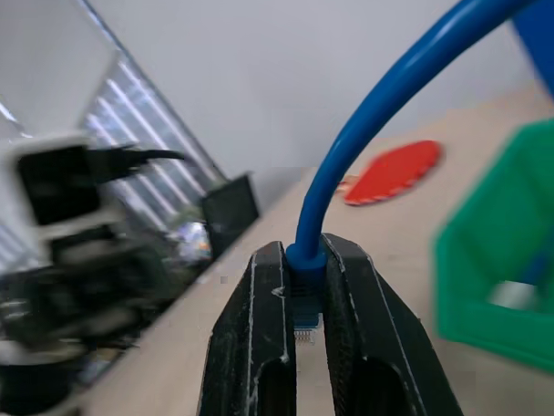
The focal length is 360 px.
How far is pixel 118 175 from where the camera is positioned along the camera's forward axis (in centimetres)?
20.8

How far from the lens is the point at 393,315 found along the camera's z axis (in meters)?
0.065

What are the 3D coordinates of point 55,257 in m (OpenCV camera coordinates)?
(-0.117, 0.026, 0.186)

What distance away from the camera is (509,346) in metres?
0.200

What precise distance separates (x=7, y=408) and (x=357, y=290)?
0.313 m

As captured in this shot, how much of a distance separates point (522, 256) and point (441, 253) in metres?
0.069

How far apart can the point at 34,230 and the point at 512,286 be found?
0.286 meters

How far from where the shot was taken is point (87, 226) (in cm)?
19.8

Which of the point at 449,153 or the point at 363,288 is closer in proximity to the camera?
the point at 363,288

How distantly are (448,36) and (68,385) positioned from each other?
0.337 metres

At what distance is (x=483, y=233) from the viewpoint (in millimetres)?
241

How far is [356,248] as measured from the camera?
0.277 feet

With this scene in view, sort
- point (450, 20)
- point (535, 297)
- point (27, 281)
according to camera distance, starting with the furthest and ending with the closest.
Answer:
point (535, 297)
point (27, 281)
point (450, 20)

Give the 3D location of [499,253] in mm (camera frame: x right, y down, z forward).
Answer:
(150, 30, 244)

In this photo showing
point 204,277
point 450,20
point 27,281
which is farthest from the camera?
point 204,277

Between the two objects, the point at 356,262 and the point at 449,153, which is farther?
the point at 449,153

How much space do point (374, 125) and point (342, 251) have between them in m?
0.031

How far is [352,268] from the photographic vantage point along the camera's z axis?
0.249ft

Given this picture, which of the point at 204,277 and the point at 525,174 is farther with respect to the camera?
the point at 204,277

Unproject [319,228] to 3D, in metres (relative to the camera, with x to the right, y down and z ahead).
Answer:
(0.009, 0.005, 0.080)

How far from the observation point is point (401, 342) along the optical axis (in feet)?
0.201

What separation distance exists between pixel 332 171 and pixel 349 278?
0.022m

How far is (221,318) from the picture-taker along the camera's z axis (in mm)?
69
